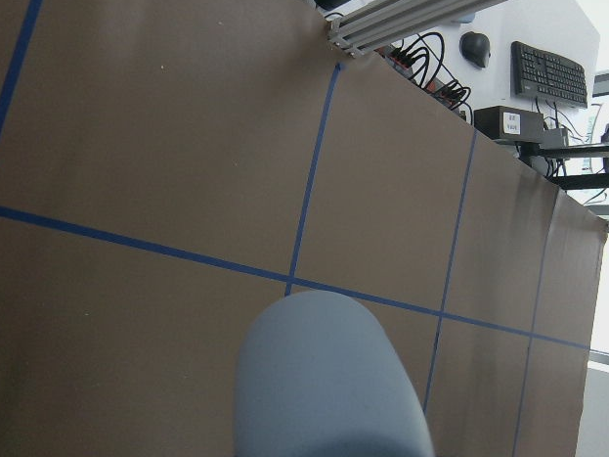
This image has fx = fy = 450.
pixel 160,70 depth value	55.1 cm
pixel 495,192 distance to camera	102.9 cm
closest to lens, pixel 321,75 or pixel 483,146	Pixel 321,75
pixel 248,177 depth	63.3 cm
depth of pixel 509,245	107.9 cm
